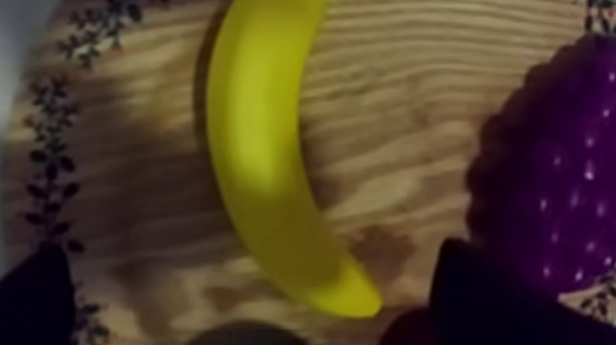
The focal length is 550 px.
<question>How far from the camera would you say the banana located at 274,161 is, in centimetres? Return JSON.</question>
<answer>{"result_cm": 19.2}</answer>
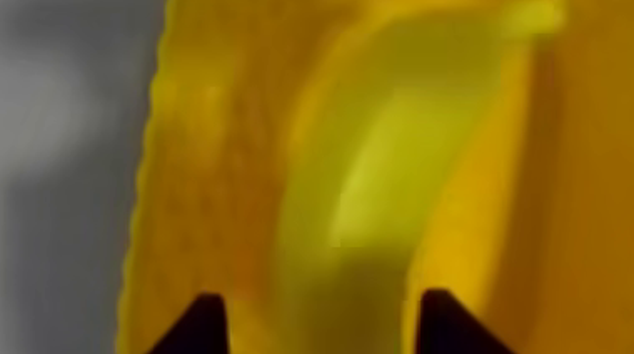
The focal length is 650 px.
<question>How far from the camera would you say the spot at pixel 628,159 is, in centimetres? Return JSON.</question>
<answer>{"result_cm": 23.0}</answer>
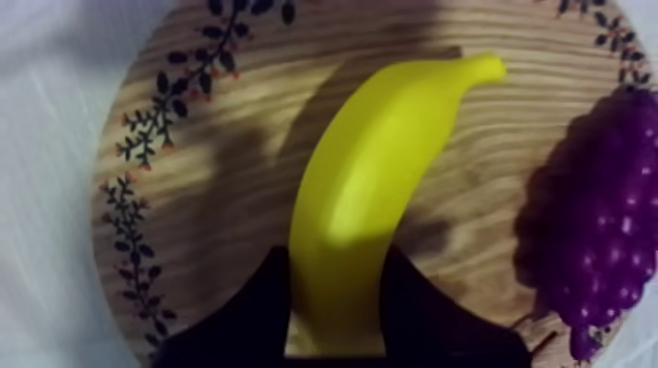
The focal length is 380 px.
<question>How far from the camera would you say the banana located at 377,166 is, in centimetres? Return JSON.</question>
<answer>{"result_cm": 11.1}</answer>
